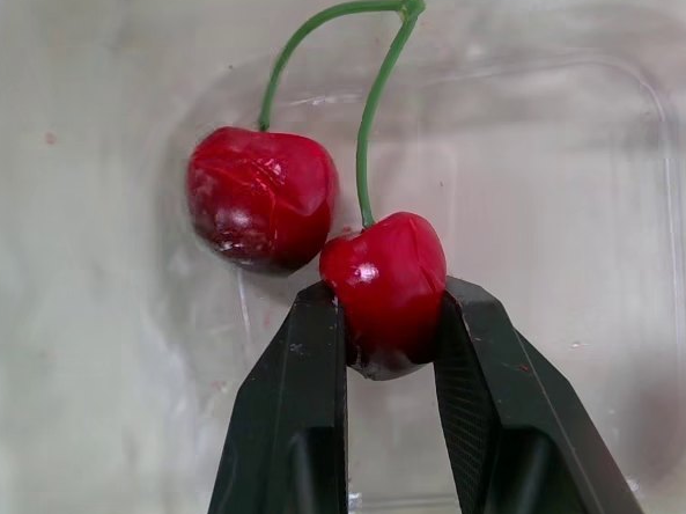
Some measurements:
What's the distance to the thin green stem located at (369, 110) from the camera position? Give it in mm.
97
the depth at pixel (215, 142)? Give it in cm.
8.5
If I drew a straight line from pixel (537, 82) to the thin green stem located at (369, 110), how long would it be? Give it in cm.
3.5
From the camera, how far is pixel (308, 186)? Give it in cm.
8.5
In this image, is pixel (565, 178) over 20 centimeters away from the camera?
Nope
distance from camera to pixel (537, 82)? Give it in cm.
9.4
